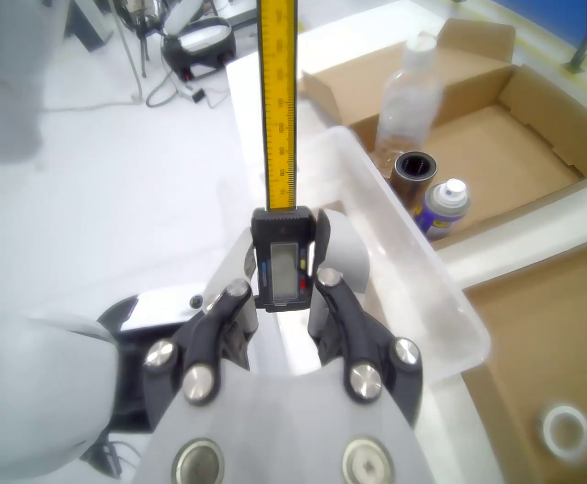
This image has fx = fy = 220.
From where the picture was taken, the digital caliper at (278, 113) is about 93 mm away.
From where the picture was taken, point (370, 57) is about 485 mm away.
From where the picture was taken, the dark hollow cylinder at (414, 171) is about 290 mm away.
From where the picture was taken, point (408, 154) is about 283 mm away.
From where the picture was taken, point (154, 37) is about 2874 mm away.
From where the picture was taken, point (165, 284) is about 1254 mm away.
